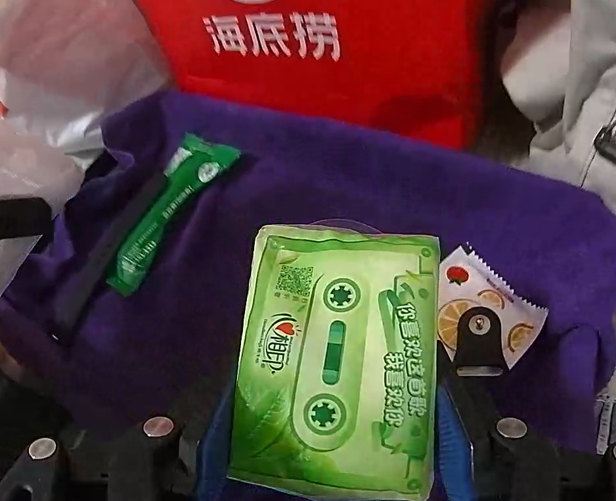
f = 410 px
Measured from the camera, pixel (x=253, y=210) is twenty-five centimetres away.
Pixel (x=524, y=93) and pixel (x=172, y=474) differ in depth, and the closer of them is pixel (x=172, y=474).
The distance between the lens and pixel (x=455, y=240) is twenty-one centimetres.
